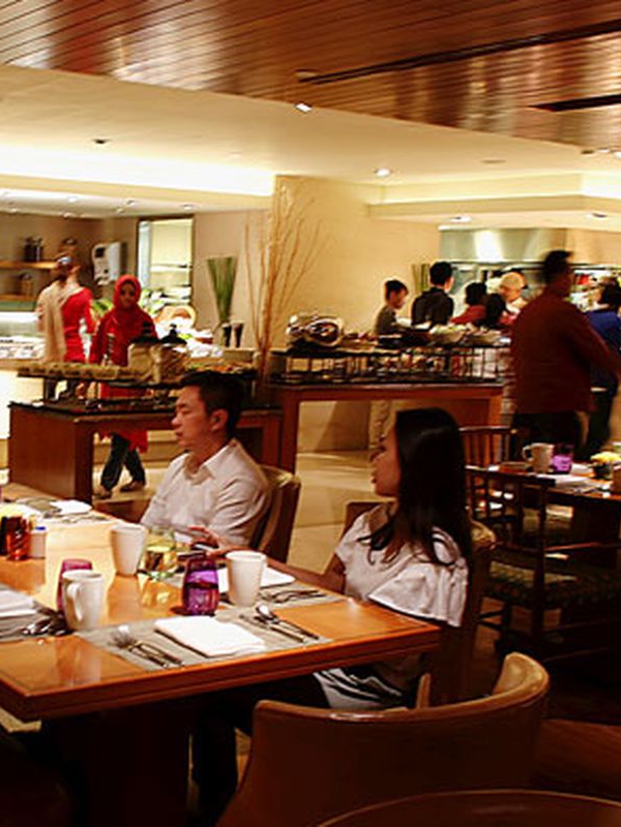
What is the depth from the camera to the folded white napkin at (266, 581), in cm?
276.8
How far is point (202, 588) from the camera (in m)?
2.445
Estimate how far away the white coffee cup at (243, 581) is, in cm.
252.7
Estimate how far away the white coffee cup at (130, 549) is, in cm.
276.4
